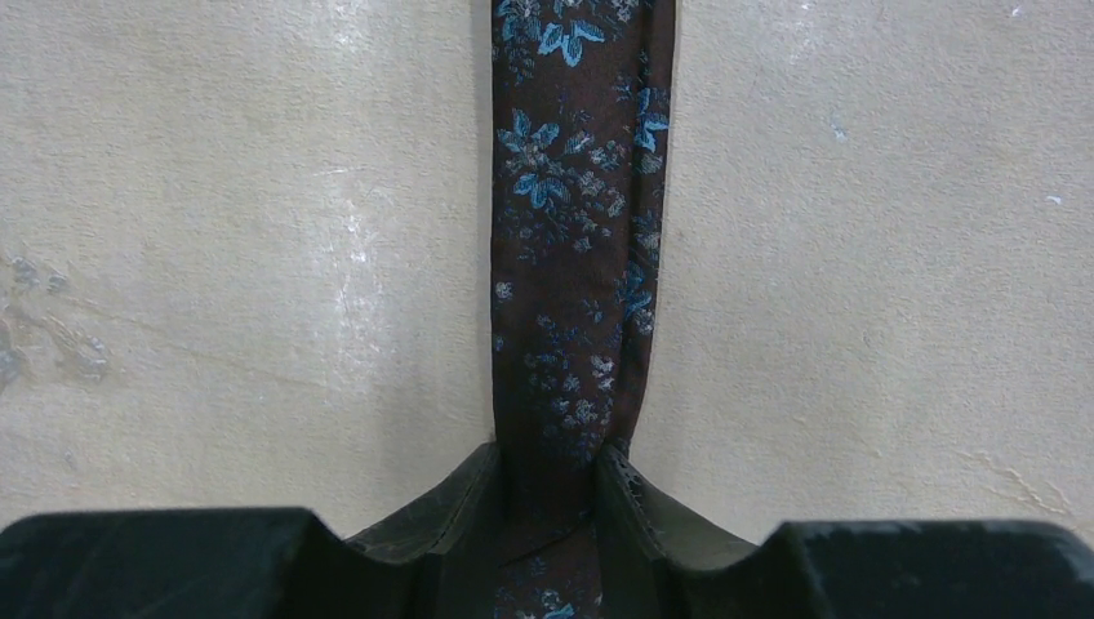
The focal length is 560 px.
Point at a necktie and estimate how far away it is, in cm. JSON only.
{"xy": [582, 50], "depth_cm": 11.7}
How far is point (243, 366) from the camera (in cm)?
14.7
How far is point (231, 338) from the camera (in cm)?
14.5
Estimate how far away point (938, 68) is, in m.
0.13
